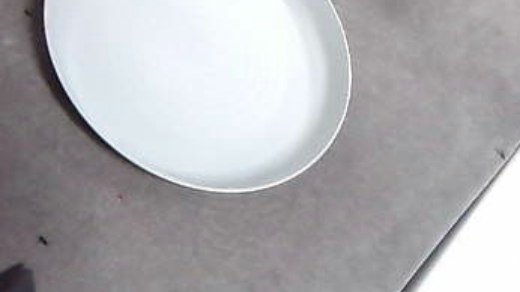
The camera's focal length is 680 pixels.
1. Is the claw left of the plate @ x=197, y=39?
No
2. Along the gripper's pointing axis, does a displacement of 190 millimetres bring the fingertips beyond the plane level with the plate @ x=197, y=39?
No
